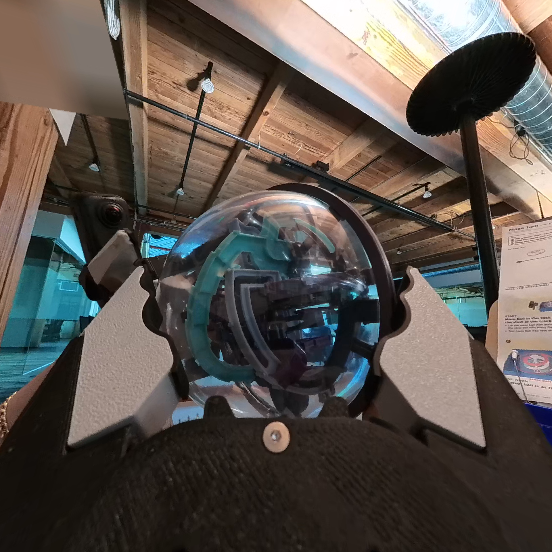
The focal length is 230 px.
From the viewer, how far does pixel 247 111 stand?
9.279 feet

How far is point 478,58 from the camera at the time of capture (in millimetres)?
828

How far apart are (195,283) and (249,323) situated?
3.6 cm

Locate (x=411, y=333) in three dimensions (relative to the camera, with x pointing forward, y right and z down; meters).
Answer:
(0.079, 0.046, 0.020)

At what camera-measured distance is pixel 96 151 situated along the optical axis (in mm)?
3528

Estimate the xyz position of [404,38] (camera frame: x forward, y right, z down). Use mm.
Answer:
(1601, 891, -1645)

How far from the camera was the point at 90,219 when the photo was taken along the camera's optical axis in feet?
0.683

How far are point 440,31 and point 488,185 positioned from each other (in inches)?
93.53

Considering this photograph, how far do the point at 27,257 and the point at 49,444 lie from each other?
614.2 centimetres

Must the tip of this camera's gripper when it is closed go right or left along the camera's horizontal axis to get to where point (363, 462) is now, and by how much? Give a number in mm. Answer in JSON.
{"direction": "right", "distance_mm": 17}

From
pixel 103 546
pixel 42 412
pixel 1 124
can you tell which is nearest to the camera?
pixel 103 546

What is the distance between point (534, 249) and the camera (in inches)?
20.08

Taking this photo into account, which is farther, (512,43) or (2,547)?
(512,43)

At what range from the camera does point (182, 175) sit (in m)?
4.058

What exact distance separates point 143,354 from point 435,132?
149.5cm

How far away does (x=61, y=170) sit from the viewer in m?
3.882

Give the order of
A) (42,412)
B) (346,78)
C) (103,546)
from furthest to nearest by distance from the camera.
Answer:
(346,78) → (42,412) → (103,546)

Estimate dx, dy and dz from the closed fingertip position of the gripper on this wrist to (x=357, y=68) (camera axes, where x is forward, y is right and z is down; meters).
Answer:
(1.623, 0.623, -1.574)

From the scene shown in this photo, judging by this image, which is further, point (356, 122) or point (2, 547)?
point (356, 122)

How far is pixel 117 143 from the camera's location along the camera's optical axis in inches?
132.67

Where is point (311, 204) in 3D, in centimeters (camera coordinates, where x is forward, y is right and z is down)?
(13.1, 2.0, -4.0)

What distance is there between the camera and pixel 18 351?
4.013 m

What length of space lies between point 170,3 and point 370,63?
1.699 m

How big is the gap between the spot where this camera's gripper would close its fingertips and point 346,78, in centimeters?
225.0

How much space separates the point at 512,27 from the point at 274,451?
2.487 meters

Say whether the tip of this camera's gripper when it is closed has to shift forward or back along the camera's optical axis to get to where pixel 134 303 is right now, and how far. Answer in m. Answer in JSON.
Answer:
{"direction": "back", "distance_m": 0.061}

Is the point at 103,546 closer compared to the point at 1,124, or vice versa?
the point at 103,546
